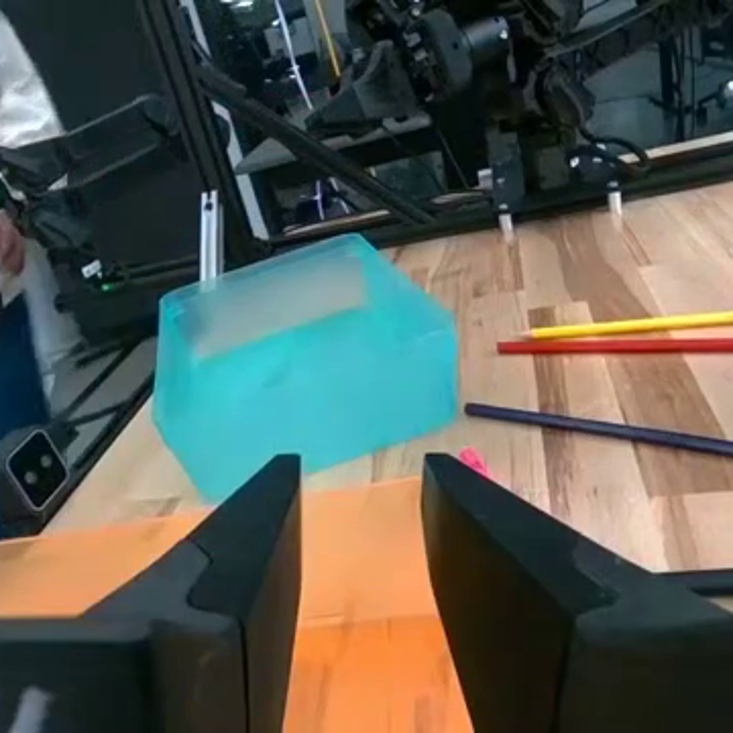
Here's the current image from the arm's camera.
[request] side-to-side offset of the red pencil from fingertips
(in meters) Roughly is fine.
[reply] right by 0.19 m
[request] Camera distance of the red pencil in meters? Roughly is fine.
[reply] 0.43 m
